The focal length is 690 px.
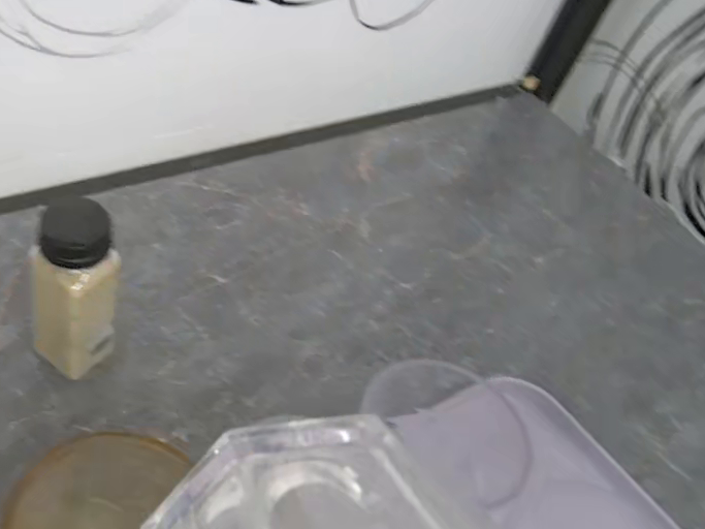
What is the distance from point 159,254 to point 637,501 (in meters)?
0.35

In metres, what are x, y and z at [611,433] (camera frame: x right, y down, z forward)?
(0.164, 0.111, 0.536)

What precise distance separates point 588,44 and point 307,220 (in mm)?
386

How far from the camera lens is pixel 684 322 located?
63.7cm

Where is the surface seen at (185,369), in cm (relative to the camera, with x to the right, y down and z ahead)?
(-11.0, 6.4, 45.8)

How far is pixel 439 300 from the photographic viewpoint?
578 mm

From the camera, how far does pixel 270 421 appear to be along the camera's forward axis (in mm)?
452

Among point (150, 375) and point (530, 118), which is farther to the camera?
point (530, 118)

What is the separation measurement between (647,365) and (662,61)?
0.32 m

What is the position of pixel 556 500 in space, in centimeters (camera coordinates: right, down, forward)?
(12.0, 14.0, 47.7)

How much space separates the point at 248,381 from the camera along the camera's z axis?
46.8 cm

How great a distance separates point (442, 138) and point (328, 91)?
11.1 centimetres

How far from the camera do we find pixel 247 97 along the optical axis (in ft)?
2.13

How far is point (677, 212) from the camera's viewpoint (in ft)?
2.64

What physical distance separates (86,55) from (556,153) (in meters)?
0.44

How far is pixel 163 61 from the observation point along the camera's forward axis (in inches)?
22.76

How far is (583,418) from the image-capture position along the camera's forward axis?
1.759ft

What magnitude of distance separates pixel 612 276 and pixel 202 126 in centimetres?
34.9

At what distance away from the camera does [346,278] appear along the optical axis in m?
0.56
